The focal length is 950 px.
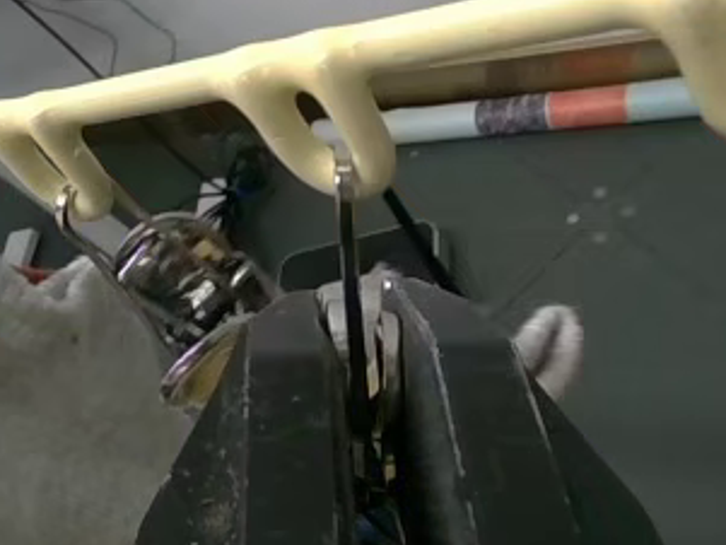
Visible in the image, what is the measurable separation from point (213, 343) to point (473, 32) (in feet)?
0.18

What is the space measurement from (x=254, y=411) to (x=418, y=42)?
0.04 meters

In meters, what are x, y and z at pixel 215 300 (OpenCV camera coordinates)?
(-0.019, 0.003, 0.120)

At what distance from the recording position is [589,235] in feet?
3.84

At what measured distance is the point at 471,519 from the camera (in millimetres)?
66

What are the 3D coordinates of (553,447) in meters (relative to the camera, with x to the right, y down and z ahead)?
(0.014, 0.013, 0.073)

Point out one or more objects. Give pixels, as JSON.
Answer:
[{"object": "grey sock", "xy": [22, 415]}]

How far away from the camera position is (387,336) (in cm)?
9.6

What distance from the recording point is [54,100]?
106mm

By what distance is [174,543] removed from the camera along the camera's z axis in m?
0.07

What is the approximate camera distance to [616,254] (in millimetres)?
1138

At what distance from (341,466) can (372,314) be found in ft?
0.11

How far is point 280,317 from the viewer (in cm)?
8.9

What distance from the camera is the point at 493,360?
8.2 centimetres
